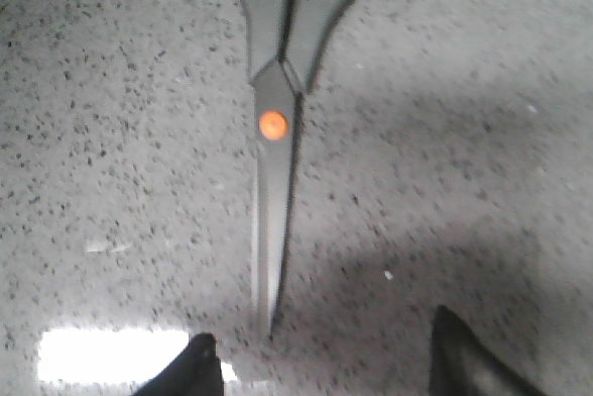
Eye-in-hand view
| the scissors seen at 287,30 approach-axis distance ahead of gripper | 10.6 centimetres |
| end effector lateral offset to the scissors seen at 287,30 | left: 1.6 centimetres |
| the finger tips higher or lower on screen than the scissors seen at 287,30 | lower |
